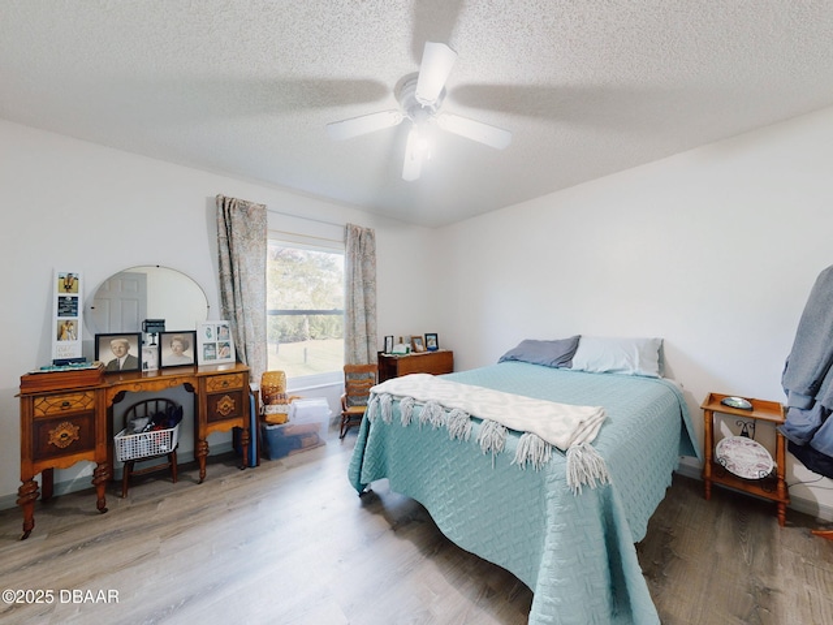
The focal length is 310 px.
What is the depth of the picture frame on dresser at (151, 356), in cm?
235.6
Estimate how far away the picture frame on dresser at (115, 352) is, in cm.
229.5
